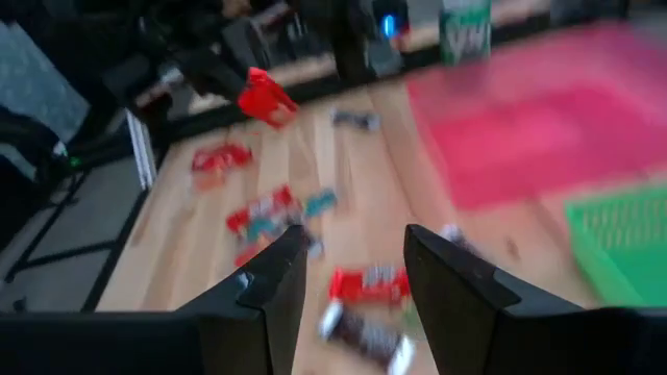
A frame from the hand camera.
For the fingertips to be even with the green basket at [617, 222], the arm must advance 13.9 centimeters.
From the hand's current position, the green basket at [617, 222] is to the right.
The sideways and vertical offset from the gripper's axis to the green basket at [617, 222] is 21.0 centimeters right and 6.3 centimeters down.
